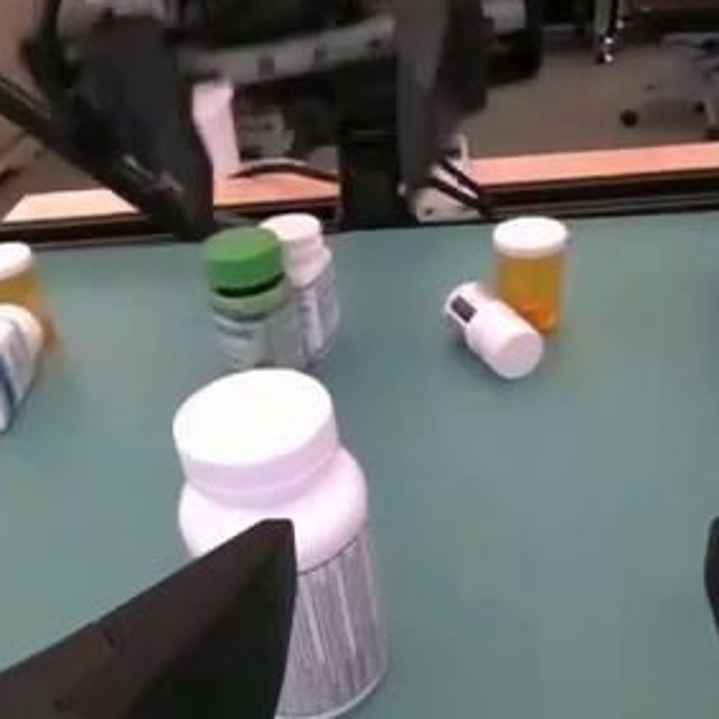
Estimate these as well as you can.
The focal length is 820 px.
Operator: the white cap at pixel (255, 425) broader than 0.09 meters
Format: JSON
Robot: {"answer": false}
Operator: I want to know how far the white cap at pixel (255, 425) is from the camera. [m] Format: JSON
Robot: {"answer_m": 0.257}
